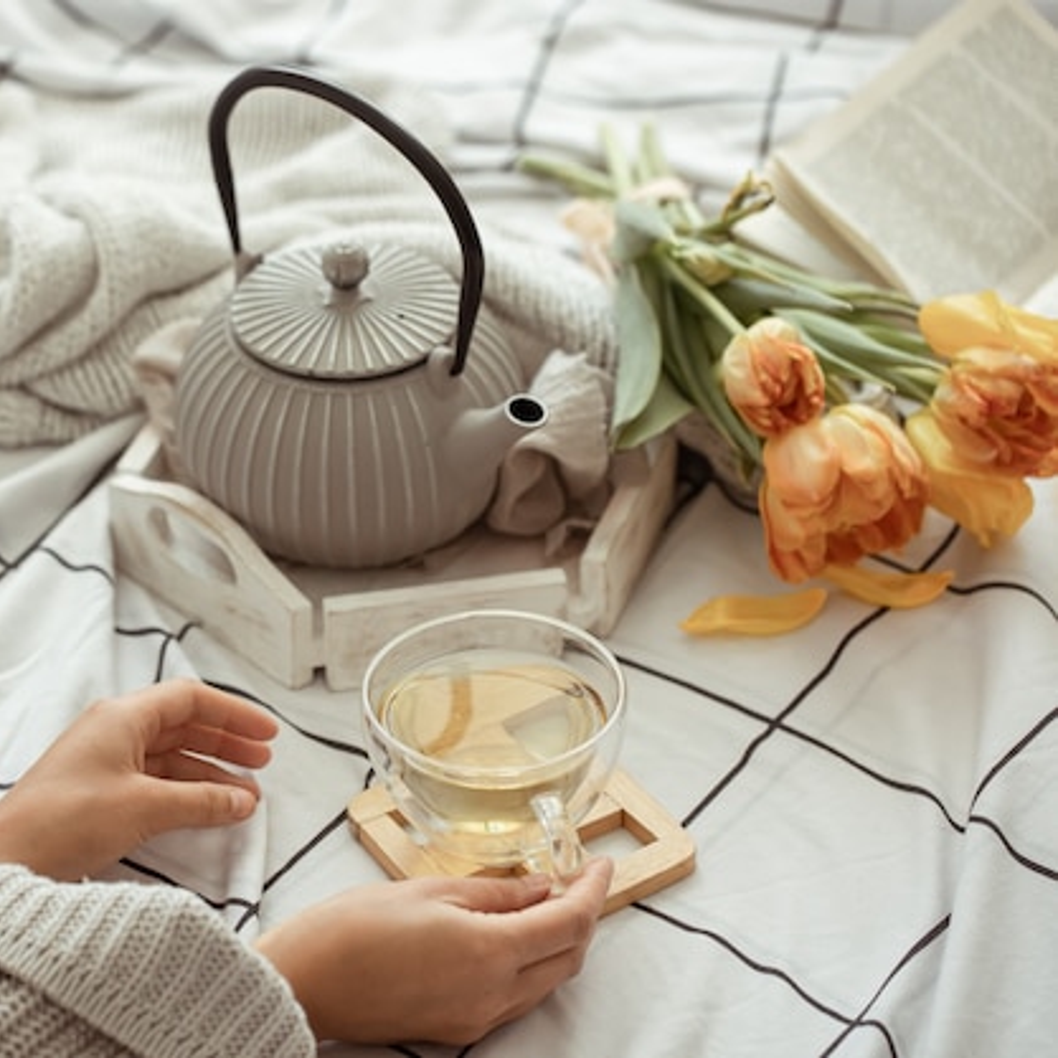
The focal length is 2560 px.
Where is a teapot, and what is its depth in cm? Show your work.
Position in the image: (346, 376)
Edges: (310, 77), (371, 564)
Apparent span = sqrt((371 - 310)^2 + (564 - 77)^2) = 491 px
Physical span: about 21.7 cm
Depth = focal length * physical span / apparent span = 2560 * 21.7 / 491 = 113.1 cm
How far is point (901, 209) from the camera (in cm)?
126.8
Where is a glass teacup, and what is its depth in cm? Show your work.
Position in the image: (496, 734)
Edges: (417, 627), (582, 863)
Apparent span = sqrt((582 - 417)^2 + (863 - 627)^2) = 288 px
Physical span: about 11.8 cm
Depth = focal length * physical span / apparent span = 2560 * 11.8 / 288 = 104.9 cm
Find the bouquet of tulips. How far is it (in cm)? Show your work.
Position in the image: (813, 384)
Edges: (518, 166), (1016, 531)
Apparent span = sqrt((1016 - 518)^2 + (531 - 166)^2) = 617 px
Physical span: about 27.4 cm
Depth = focal length * physical span / apparent span = 2560 * 27.4 / 617 = 113.7 cm
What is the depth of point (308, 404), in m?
1.122
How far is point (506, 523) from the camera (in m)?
1.182
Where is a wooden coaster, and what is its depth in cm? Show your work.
Position in the image: (602, 820)
Edges: (359, 835), (693, 846)
Apparent span = sqrt((693 - 359)^2 + (846 - 835)^2) = 334 px
Physical span: about 14.0 cm
Depth = focal length * physical span / apparent span = 2560 * 14.0 / 334 = 107.3 cm
